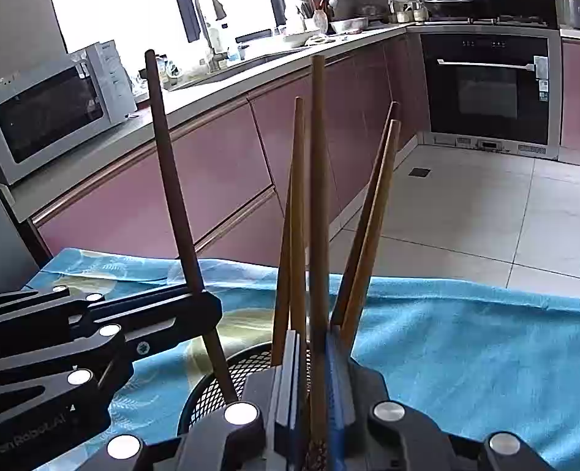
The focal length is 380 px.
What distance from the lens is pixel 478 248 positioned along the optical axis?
1369 mm

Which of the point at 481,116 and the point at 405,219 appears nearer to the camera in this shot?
the point at 405,219

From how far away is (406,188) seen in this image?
6.141 feet

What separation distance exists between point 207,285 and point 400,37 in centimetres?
204.1

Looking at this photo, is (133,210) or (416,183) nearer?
(133,210)

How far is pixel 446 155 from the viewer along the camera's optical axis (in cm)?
209.6

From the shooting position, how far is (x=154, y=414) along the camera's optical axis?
264mm

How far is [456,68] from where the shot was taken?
1.851 m

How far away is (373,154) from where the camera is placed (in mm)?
1818

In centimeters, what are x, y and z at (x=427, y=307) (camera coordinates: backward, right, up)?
(-28.1, 10.9, -5.6)

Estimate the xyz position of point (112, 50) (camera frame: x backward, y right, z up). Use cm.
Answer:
(-88.3, -50.4, 52.2)

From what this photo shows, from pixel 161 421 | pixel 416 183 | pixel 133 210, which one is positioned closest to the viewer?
pixel 161 421

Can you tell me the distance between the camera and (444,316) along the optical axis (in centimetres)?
26.9

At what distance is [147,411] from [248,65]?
60.79 inches

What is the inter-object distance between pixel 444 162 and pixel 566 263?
103.1cm

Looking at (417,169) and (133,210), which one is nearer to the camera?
(133,210)

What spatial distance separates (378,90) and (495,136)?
806 millimetres

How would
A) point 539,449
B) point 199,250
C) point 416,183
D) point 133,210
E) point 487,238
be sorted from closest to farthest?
point 539,449
point 133,210
point 199,250
point 487,238
point 416,183

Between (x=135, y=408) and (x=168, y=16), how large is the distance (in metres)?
1.759

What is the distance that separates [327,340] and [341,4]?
8.418 feet

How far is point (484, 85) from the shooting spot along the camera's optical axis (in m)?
1.808

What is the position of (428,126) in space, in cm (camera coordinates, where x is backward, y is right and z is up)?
(-218.0, 86.0, 69.1)

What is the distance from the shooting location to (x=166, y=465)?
0.216 feet
